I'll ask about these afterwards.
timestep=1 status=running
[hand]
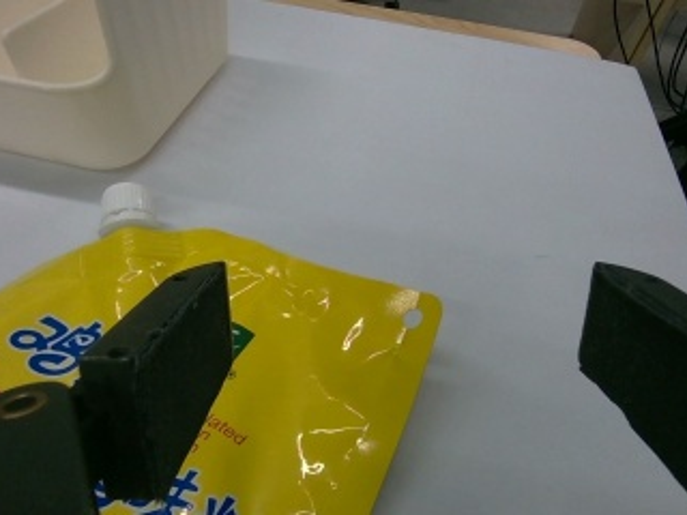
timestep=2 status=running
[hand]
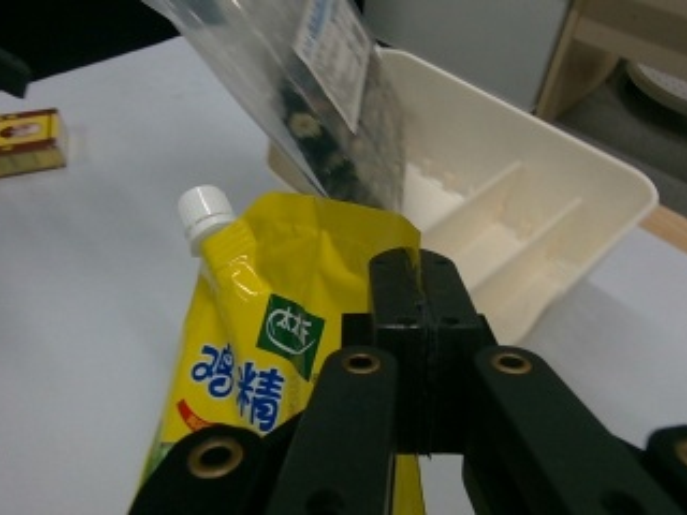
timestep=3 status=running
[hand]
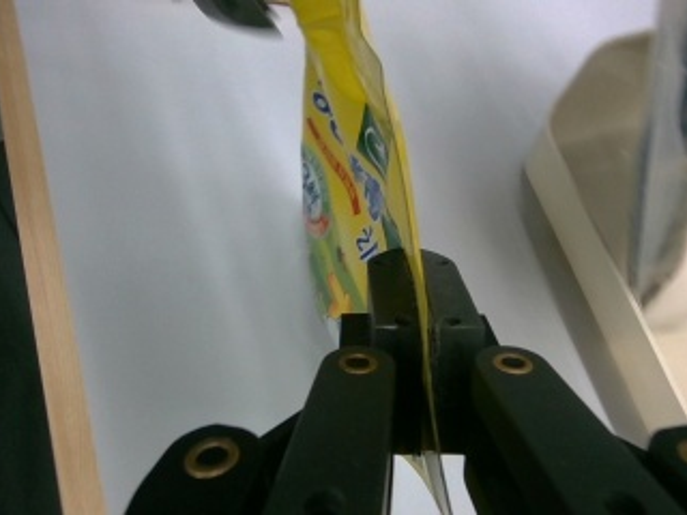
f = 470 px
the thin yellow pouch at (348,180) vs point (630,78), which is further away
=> point (630,78)
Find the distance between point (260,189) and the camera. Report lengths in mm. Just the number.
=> 292
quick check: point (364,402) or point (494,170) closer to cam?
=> point (364,402)
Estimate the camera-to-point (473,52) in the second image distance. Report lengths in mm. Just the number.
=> 1489
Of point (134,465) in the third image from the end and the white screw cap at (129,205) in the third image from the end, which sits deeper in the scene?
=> white screw cap at (129,205) in the third image from the end
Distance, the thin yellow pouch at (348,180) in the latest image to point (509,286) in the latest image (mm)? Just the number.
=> 175
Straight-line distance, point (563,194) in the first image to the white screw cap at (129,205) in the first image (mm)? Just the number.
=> 200
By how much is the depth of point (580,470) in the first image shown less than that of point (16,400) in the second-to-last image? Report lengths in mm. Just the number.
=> 128
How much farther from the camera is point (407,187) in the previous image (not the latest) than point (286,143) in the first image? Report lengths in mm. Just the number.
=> 148
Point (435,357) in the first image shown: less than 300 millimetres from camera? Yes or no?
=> Yes.
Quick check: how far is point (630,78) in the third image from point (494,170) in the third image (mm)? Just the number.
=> 92
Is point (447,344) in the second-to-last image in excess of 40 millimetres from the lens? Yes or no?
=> Yes.
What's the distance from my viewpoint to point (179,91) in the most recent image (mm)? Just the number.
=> 311
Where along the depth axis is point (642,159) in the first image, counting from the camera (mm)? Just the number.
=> 253
